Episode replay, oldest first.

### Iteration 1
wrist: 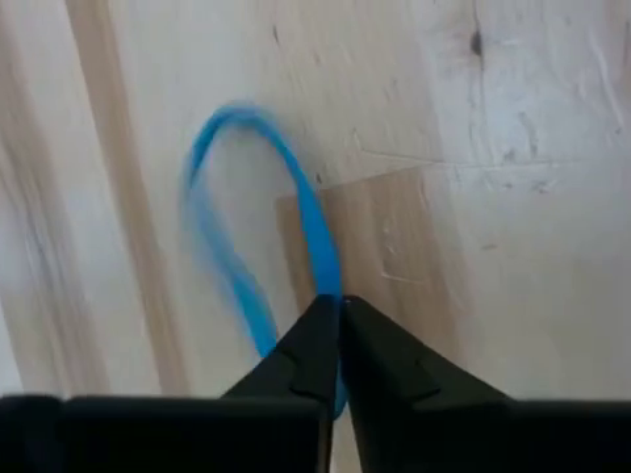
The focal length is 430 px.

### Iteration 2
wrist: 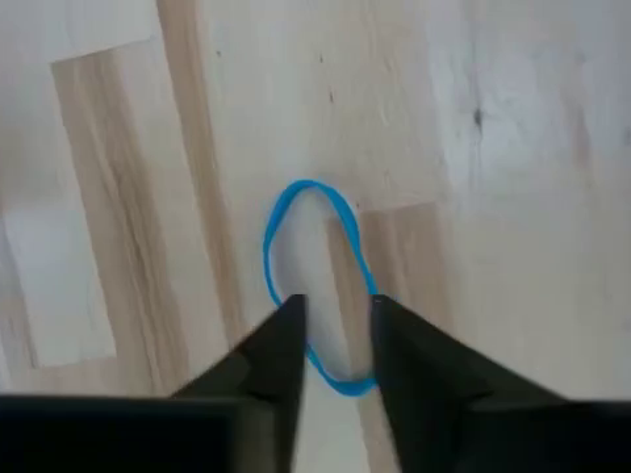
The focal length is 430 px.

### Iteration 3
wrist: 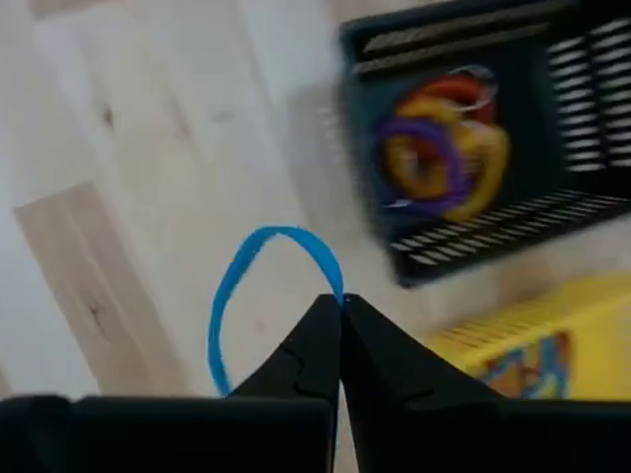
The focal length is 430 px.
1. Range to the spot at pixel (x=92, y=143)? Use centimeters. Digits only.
19.8
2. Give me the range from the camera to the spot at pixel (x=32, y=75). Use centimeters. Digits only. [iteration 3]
19.0
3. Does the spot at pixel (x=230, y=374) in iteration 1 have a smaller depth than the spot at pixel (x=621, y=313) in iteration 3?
Yep.
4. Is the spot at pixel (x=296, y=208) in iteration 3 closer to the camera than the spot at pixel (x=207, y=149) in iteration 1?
Nope.
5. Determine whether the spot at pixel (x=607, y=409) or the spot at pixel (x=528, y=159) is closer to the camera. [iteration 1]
spot at pixel (x=607, y=409)
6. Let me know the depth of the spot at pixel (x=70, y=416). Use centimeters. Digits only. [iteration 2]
3.4
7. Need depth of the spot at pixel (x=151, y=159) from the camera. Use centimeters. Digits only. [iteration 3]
20.6
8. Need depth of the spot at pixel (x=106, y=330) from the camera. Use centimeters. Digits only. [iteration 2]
16.0
